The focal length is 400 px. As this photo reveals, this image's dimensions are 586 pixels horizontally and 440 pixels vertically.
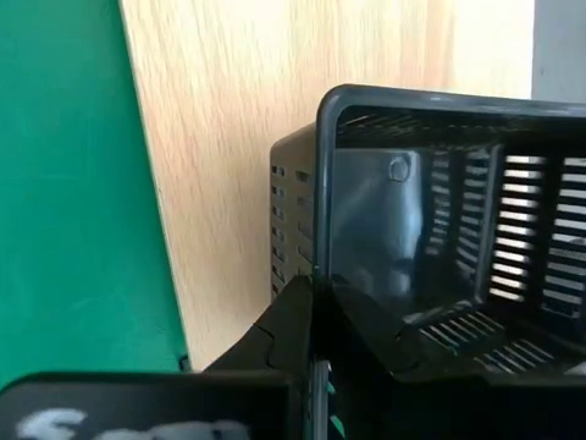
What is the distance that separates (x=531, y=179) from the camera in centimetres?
19.0

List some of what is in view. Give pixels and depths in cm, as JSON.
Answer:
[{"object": "black basket", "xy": [458, 220], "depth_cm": 20.0}]

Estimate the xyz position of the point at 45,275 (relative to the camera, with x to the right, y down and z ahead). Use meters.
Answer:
(-0.110, 0.025, 0.170)

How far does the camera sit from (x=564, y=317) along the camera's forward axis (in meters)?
0.177

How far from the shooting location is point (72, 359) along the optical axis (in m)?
0.181

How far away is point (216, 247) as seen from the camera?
0.156m

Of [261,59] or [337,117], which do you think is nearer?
[337,117]

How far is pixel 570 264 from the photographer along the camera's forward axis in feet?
0.582

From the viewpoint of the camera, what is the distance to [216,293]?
0.524ft

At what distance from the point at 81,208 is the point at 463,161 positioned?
0.181 meters

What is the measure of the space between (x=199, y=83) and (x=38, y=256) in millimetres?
105

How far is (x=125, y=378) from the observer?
0.034 meters

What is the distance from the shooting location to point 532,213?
190 millimetres

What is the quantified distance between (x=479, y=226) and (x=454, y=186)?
0.080 feet

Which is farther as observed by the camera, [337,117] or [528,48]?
[528,48]

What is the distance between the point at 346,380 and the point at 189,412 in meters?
0.053

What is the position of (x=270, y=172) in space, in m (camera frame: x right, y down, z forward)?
(-0.009, -0.018, 0.148)

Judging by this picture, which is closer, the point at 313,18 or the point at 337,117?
the point at 337,117
